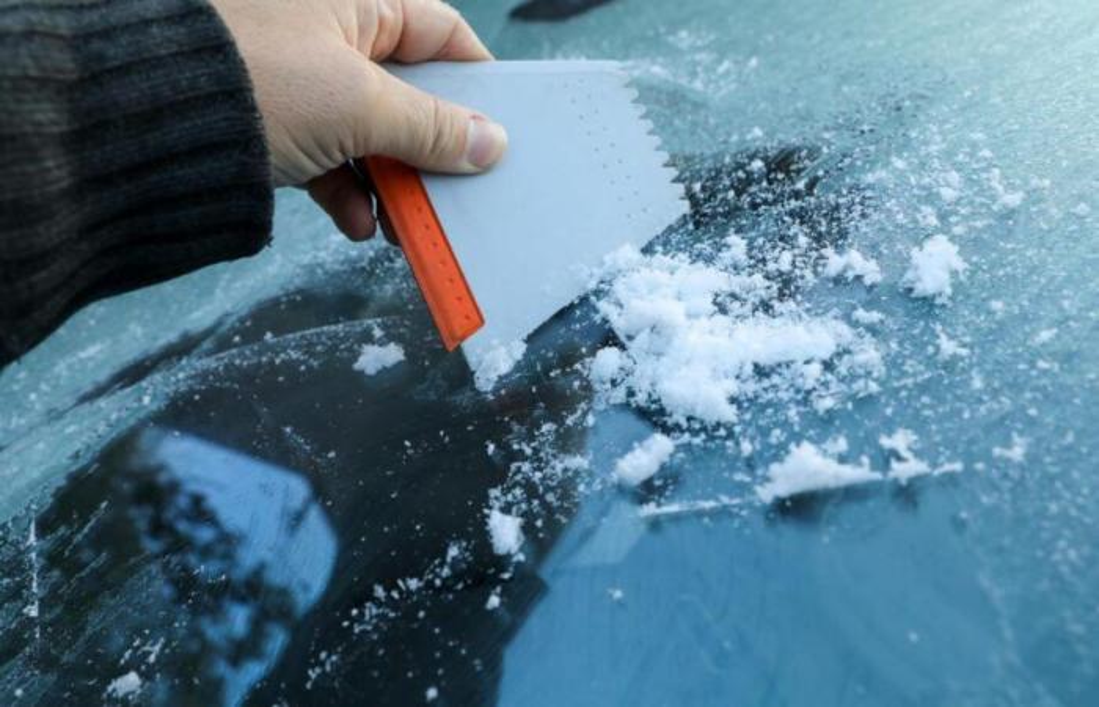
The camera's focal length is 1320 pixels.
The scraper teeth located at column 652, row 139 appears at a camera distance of 53 centimeters.
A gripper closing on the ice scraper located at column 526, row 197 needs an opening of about 11 centimeters.
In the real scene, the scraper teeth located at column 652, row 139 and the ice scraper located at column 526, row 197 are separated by 6 centimeters, point to point.
